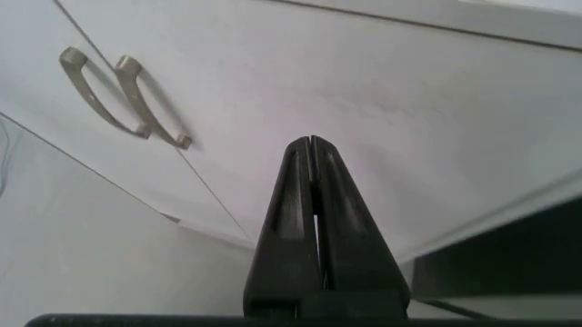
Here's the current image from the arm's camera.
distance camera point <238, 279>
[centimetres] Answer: 88.0 cm
